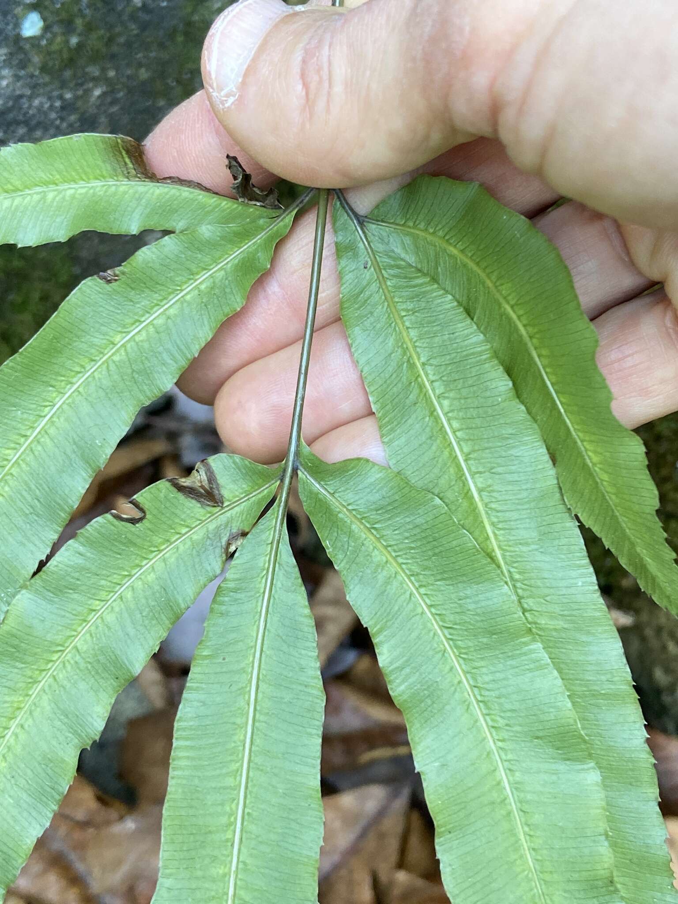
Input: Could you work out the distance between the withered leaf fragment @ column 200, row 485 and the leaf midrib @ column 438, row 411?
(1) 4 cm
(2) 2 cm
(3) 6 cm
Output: (1)
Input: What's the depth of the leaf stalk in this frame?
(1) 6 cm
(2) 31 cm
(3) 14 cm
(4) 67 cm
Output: (3)
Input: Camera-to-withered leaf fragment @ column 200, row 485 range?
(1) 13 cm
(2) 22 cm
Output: (1)
